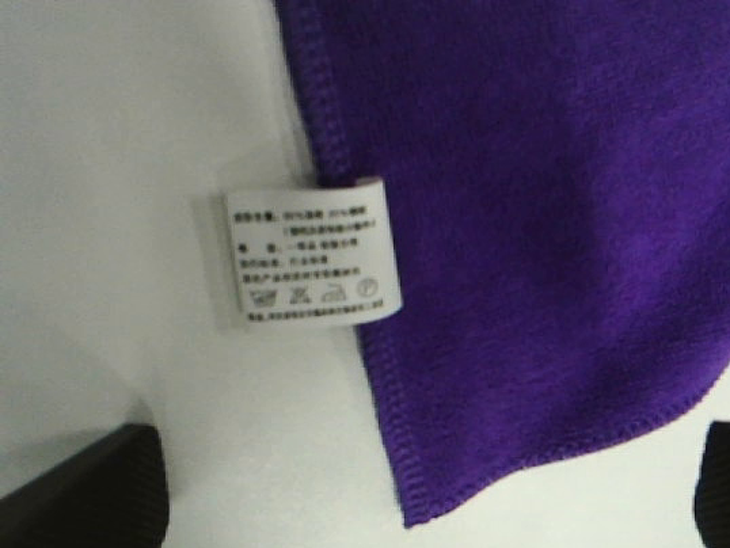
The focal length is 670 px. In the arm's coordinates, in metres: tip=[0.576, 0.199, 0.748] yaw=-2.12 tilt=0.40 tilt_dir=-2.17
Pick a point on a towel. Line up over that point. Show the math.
Towel: pixel (628, 182)
Spot straight below the gripper: (392, 416)
Gap right in the image ≈ 0.054 m
Gap up in the image ≈ 0.045 m
Image right, in the arm's axes = (cos(yaw), sin(yaw)) = (cos(-2.12), sin(-2.12)) = (-0.522, -0.853)
Image up, in the arm's axes = (-sin(yaw), cos(yaw)) = (0.853, -0.522)
Move = gap right × image right + gap up × image up = 0.054 × (-0.522, -0.853) + 0.045 × (0.853, -0.522) = (0.010, -0.070) m
Target = tip + move = (0.576, 0.199) + (0.010, -0.070) = (0.586, 0.129) m
Distance to move = √(0.010² + (-0.070)²) = 0.071 m
Lined up before the move (within 0.02 m)? 0.071 ≥ 0.02, so no
